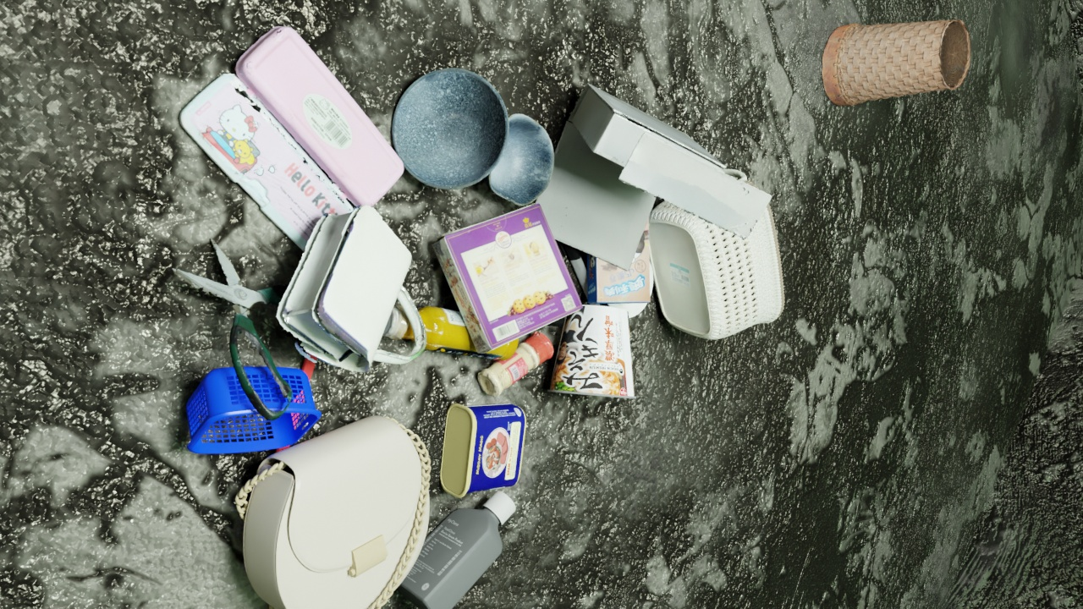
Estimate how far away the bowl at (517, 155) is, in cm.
97.7
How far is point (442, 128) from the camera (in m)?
0.878
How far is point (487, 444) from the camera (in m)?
0.986
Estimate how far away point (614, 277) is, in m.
1.094
